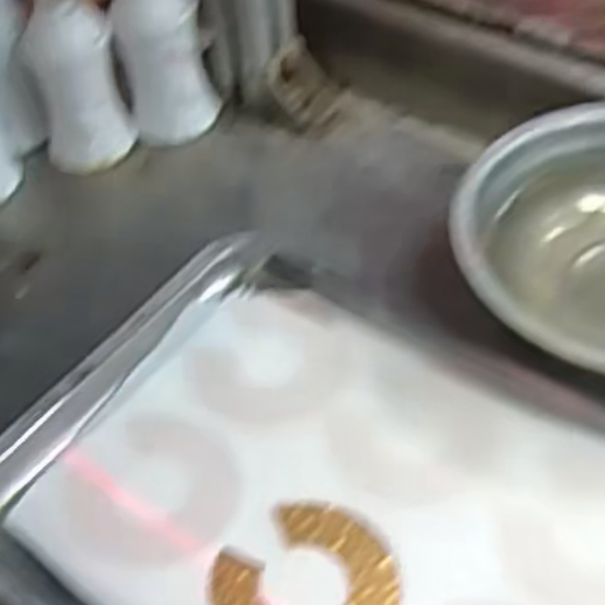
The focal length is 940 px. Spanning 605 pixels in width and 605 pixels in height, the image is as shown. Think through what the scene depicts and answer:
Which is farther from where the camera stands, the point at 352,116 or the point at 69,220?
the point at 352,116

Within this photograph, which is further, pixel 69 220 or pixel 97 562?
pixel 69 220

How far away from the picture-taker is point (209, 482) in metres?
0.462

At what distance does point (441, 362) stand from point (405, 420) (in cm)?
4.0

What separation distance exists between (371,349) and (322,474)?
0.079 meters

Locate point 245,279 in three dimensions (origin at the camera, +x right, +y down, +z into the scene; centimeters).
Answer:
(-3.3, -1.2, 54.6)

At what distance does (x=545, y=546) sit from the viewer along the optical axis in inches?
16.93

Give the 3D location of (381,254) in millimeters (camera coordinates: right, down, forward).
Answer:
(45, -27, 558)

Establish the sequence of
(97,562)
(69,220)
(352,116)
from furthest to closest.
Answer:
(352,116)
(69,220)
(97,562)

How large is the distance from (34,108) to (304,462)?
1.066 feet

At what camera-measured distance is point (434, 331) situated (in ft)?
1.669

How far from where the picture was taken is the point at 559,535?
0.434m

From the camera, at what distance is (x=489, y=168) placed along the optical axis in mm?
535

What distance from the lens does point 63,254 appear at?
604mm

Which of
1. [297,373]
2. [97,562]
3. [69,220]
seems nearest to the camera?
[97,562]

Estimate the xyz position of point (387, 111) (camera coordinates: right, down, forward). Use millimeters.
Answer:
(60, -137, 708)

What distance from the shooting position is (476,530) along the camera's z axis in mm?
436

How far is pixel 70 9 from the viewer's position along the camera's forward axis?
23.76 inches

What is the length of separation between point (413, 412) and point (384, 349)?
43mm

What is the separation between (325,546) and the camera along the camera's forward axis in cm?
43.8

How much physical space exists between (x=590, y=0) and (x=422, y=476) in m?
0.406

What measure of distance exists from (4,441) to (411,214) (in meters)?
0.277
